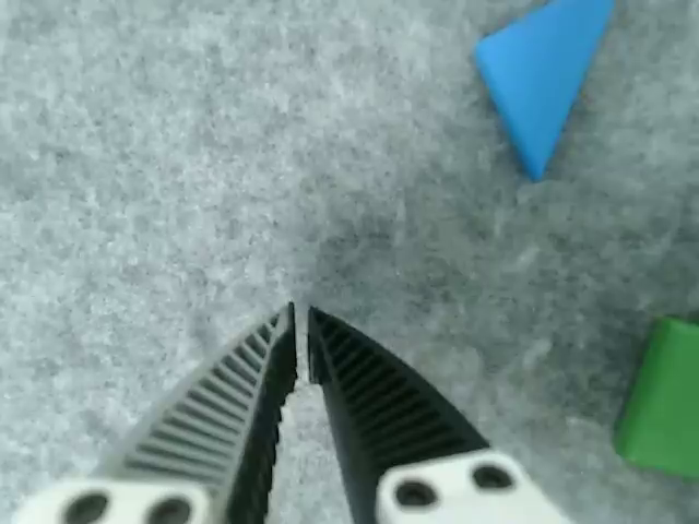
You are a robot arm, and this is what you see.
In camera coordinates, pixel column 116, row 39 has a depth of 12.8 cm.
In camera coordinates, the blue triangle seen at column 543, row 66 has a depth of 10.8 cm.
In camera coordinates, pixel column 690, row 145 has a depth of 11.4 cm.
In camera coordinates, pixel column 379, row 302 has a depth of 12.8 cm.
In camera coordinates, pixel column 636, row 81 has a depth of 11.4 cm.
